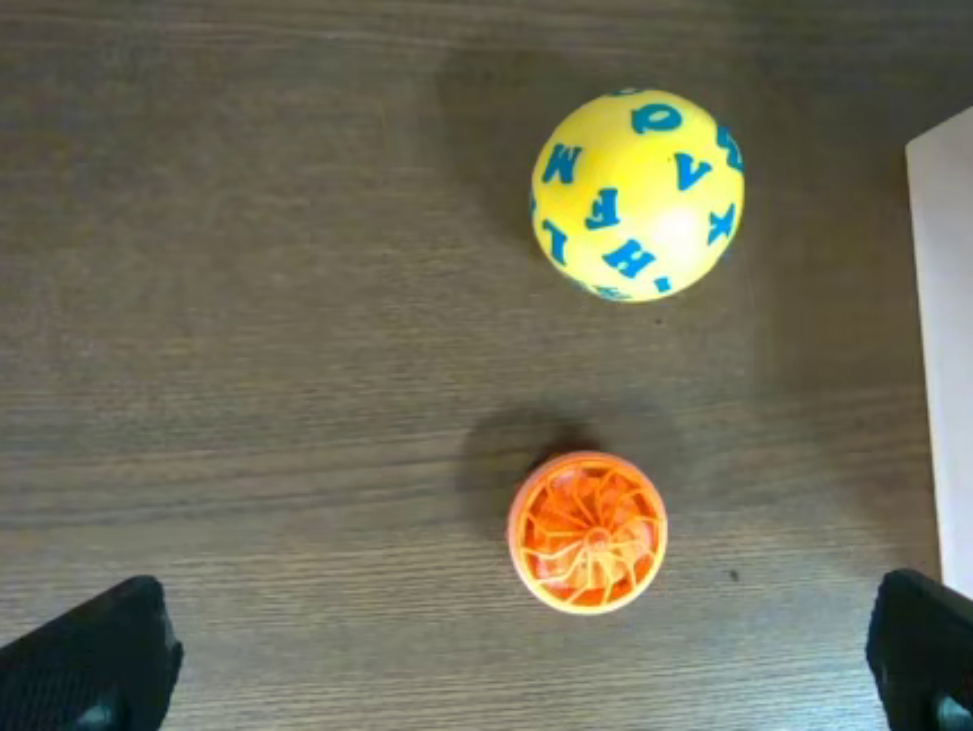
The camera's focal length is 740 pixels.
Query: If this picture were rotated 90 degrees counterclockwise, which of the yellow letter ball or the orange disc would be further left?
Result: the yellow letter ball
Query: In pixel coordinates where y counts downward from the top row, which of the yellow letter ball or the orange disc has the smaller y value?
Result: the yellow letter ball
